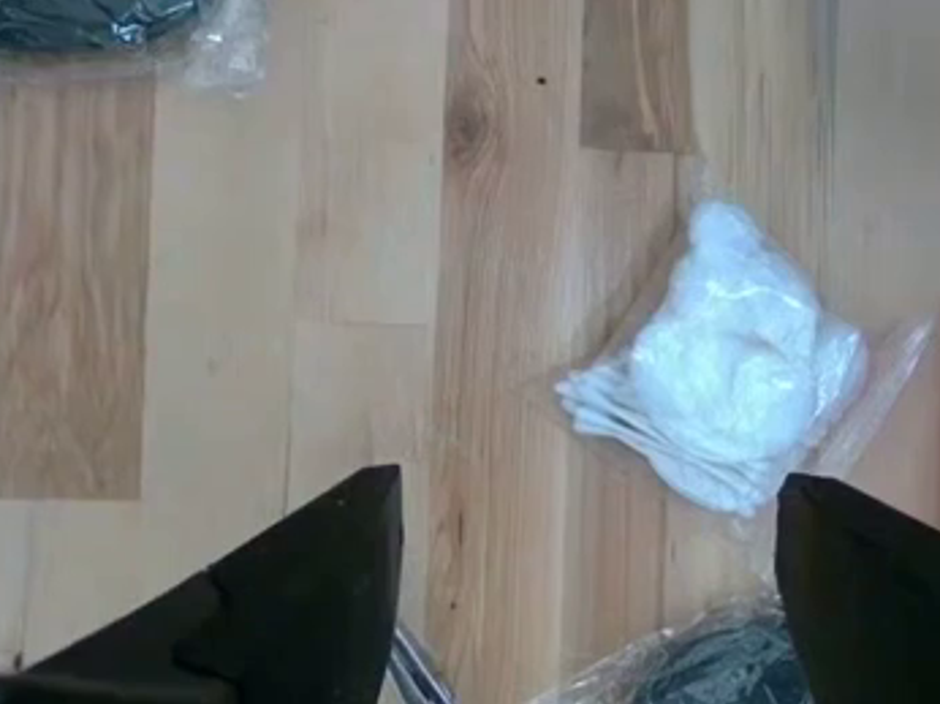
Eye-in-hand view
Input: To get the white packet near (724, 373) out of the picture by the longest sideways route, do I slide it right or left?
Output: left
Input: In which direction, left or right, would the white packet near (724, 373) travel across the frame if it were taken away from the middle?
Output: right
